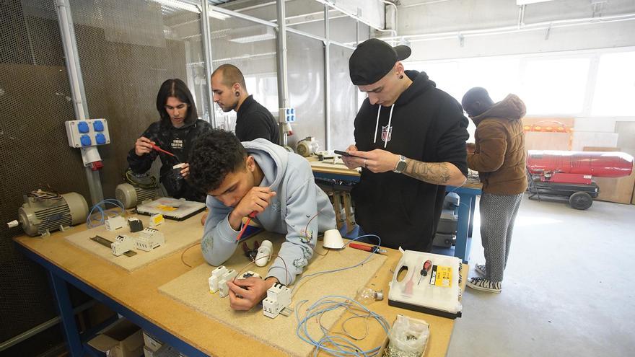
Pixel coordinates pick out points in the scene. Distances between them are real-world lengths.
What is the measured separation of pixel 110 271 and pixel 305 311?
0.83 meters

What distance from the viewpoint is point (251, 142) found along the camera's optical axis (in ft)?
4.21

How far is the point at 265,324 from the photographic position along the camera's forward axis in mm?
874

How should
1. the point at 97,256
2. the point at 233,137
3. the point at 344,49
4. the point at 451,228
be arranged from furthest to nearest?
1. the point at 344,49
2. the point at 451,228
3. the point at 97,256
4. the point at 233,137

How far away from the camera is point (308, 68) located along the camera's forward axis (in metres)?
3.76

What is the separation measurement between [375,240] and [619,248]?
3327 mm

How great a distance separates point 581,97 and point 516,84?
90 centimetres

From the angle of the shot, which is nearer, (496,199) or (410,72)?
(410,72)

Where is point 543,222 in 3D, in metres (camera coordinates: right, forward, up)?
(2.76, 3.91, -0.54)

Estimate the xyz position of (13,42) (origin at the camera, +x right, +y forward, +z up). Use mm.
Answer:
(-1492, 1571, 669)

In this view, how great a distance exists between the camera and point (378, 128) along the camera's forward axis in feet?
4.62

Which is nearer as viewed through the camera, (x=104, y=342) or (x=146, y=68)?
(x=104, y=342)

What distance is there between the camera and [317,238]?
1.40 metres

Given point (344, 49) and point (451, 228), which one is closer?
point (451, 228)

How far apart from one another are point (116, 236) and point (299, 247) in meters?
0.98

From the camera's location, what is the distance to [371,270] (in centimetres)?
114

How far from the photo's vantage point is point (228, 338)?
33.1 inches

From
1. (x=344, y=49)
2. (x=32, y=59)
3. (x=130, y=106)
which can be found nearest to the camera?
(x=32, y=59)

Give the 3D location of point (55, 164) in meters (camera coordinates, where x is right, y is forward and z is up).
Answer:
(-1.46, 1.78, 0.08)

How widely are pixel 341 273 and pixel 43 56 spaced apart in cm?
189

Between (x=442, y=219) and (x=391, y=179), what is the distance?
1770mm

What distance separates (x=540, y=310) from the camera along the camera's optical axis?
231 centimetres

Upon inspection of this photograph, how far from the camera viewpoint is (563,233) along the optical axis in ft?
11.8
